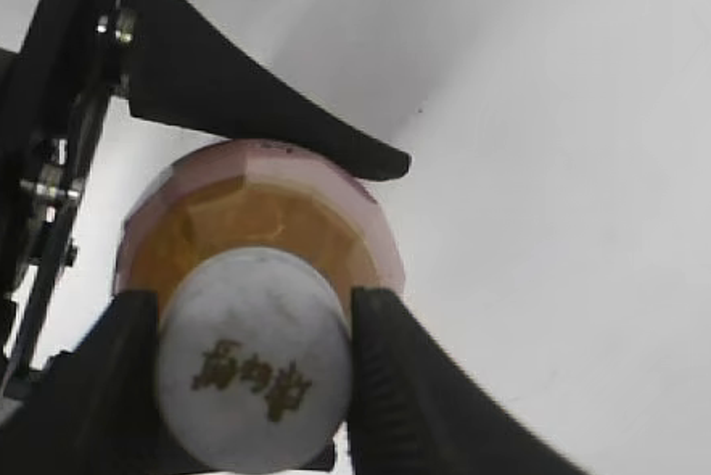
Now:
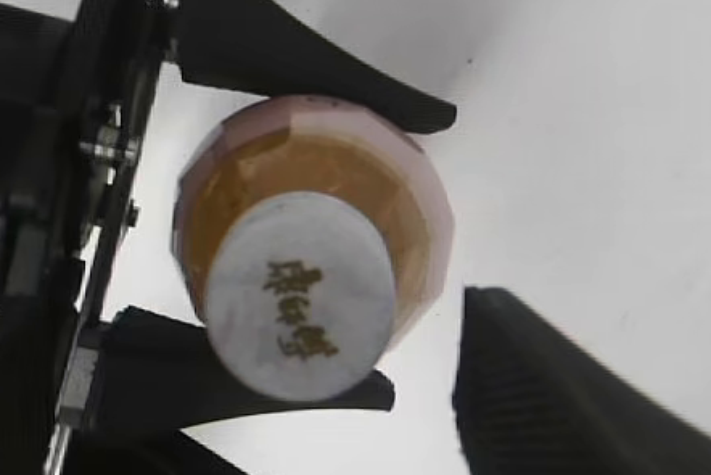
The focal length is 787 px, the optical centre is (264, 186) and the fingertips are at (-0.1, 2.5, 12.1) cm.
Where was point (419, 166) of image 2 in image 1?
[373, 219]
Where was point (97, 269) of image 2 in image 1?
[31, 310]
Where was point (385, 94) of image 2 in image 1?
[340, 140]
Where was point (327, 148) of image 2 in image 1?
[283, 199]
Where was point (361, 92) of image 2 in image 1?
[316, 137]
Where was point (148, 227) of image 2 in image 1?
[87, 262]
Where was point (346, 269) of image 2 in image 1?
[304, 335]
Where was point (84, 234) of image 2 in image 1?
[19, 274]
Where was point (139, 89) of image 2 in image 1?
[86, 125]
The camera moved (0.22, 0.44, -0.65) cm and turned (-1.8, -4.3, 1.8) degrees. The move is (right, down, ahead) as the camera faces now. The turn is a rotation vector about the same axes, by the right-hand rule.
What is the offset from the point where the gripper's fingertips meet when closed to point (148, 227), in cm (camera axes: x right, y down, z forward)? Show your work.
Match in image 1: (87, 262)
Lens distortion: small, but the point shifts too little to triangulate reliably
Depth ~ 35.0 cm
Right of the camera = (x - centre x) * depth / focal length = (148 - 264) * 35.0 / 787 = -5.2 cm
Down from the camera = (y - centre y) * depth / focal length = (227 - 186) * 35.0 / 787 = 1.8 cm
Offset = (right, down, depth) - fingertips = (-5.2, 1.8, 35.0) - (-0.1, 2.5, 12.1) = (-5.1, -0.7, 22.9) cm
Between the fingers? no
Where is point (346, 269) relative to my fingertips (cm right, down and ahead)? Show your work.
Match in image 1: (304, 335)
Lens distortion: small
Without the rotation = (304, 335) rotated by (1.8, 4.3, -1.8) degrees = (367, 308)
Disparity in y = 308 - 269 = 39 px
Pixels from centre = 308 - 186 = 122 px
Depth = (focal length * move down - pixels from centre * move ahead) / disparity = (787 * 0.44 - 122 * (-0.65)) / 39 = (346.28 - (-79.3)) / 39 = 425.58 / 39 = 10.9 cm
Right of the camera = (x - centre x) * depth / focal length = (346 - 264) * 10.9 / 787 = 1.1 cm
Down from the camera = (y - centre y) * depth / focal length = (269 - 186) * 10.9 / 787 = 1.1 cm
Offset = (right, down, depth) - fingertips = (1.1, 1.1, 10.9) - (-0.1, 2.5, 12.1) = (1.2, -1.4, -1.2) cm
Between the fingers? maybe
